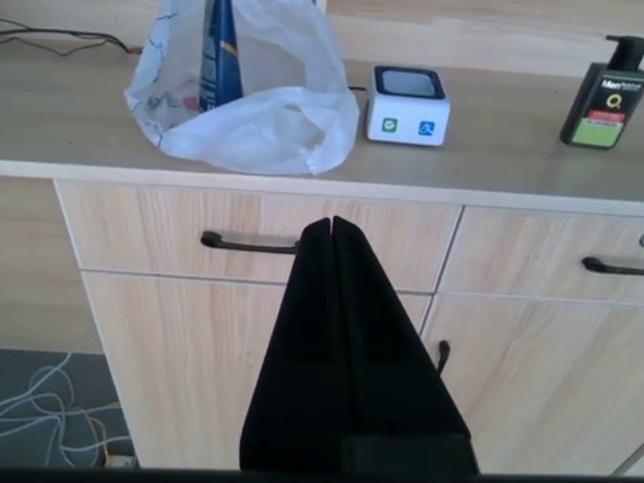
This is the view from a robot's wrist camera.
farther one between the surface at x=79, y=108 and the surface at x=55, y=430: the surface at x=55, y=430
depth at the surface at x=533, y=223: 0.52 m
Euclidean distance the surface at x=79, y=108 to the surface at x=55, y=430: 1.08 m
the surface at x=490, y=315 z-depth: 0.59 m
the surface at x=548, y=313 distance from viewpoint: 0.59 m
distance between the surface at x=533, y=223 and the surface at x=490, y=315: 0.15 m
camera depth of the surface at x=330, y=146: 0.47 m
